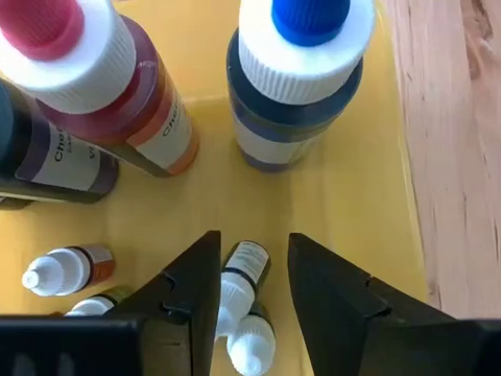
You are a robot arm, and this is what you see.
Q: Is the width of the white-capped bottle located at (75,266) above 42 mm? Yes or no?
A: No
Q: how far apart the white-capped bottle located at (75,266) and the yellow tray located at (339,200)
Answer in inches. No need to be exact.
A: It's about 5 in.
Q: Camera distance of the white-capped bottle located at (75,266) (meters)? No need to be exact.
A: Roughly 0.13 m.
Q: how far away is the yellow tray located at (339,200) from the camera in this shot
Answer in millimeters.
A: That's 156 mm.
